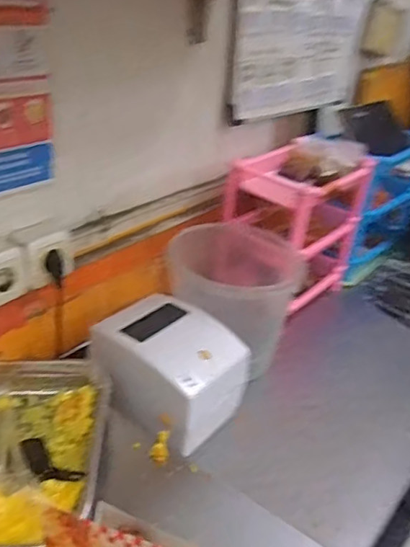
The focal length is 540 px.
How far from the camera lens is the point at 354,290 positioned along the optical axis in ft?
4.471

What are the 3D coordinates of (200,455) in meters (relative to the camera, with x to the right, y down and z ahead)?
(-0.007, 0.303, 0.897)

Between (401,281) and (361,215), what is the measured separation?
0.223 m

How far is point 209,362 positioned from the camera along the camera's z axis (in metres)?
0.840

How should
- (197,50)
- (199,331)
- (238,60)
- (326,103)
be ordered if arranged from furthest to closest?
(326,103), (238,60), (197,50), (199,331)

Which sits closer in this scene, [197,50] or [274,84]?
[197,50]

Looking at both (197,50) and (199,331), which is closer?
(199,331)

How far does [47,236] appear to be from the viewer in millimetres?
815

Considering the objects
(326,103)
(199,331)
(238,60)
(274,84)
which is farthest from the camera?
(326,103)

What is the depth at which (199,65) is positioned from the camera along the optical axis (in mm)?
1046

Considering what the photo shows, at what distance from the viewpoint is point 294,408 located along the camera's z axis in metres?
1.023

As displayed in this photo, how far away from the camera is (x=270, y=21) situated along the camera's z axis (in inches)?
47.01

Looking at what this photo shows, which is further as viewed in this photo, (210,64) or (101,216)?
(210,64)

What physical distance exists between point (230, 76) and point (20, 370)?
28.41 inches

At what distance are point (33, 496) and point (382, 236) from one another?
1.345 meters

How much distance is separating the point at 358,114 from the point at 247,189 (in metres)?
0.544

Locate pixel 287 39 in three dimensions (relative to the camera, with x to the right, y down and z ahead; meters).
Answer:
(0.192, -0.543, 1.262)

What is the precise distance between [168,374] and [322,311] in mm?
580

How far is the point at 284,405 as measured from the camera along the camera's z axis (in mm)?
1020

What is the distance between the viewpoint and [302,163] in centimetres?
127.9

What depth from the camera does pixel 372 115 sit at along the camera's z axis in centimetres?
153.1

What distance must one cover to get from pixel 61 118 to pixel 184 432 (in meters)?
0.504

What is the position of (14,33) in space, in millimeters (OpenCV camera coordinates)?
(-245, -308, 701)
